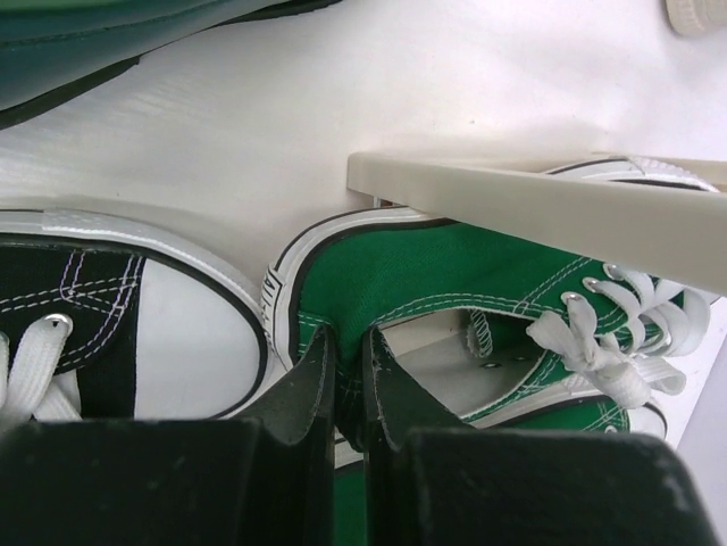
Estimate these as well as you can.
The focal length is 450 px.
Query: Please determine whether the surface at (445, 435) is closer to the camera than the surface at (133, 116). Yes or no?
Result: yes
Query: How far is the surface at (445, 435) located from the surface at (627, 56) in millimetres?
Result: 324
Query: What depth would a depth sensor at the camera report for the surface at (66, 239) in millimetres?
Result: 150
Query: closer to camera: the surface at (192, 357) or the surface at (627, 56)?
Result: surface at (192, 357)
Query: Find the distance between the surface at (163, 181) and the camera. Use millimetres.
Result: 180
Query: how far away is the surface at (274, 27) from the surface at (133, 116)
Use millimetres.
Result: 67
